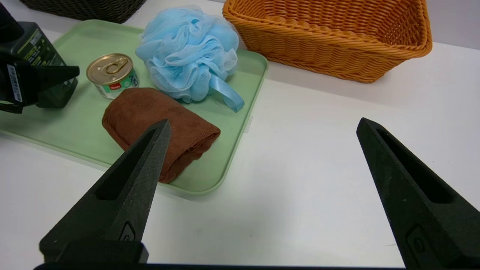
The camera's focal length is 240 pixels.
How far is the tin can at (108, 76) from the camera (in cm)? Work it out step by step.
Actual span ≈ 6.0 cm
Edge pixels: (93, 84), (133, 64)
Span in the image = √((133 − 93)² + (84 − 64)²) = 45 px
Distance = focal length × actual span ÷ span in the image = 240 × 6.0 ÷ 45 = 32.0 cm
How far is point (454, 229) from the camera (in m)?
0.062
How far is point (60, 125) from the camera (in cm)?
33.7
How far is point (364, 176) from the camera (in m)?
0.300
